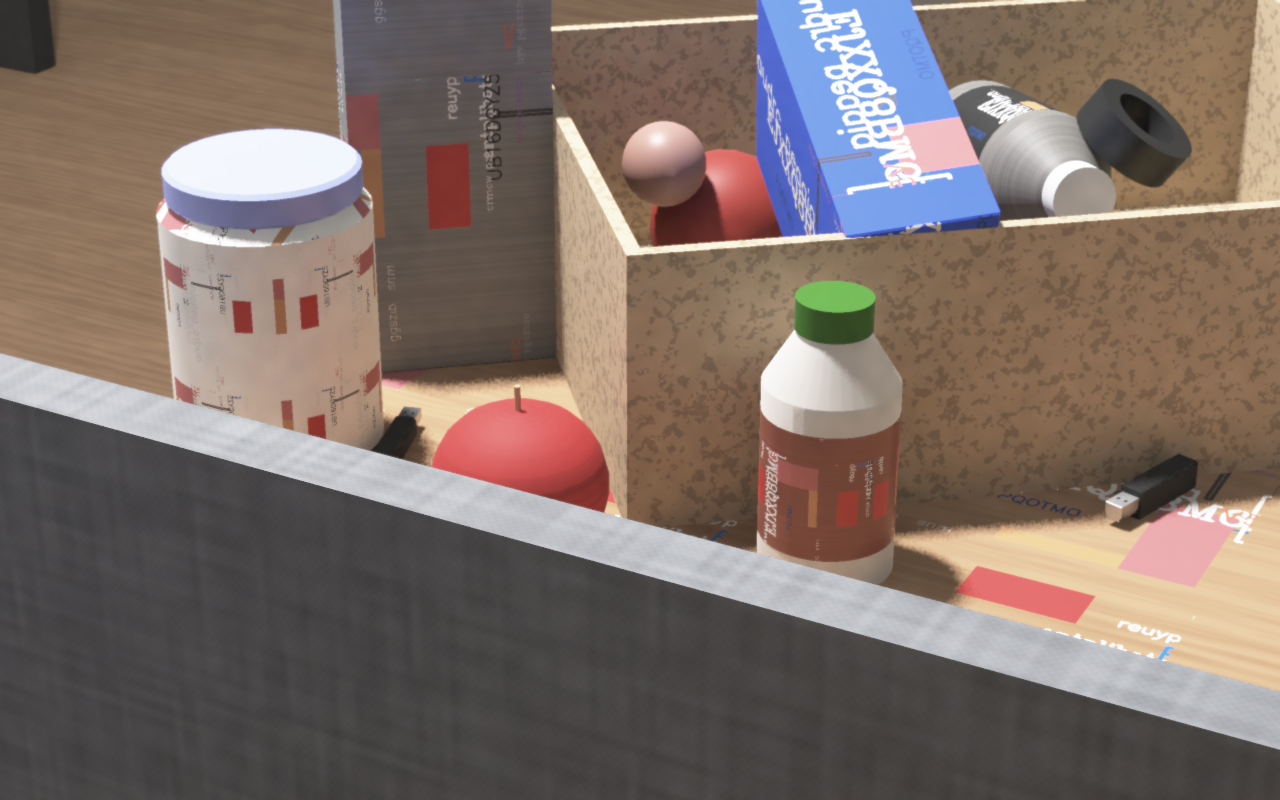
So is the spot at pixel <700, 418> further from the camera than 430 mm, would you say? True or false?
true

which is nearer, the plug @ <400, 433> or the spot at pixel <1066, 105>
plug @ <400, 433>

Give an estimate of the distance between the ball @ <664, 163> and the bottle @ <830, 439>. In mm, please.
253

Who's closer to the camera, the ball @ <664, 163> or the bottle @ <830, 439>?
bottle

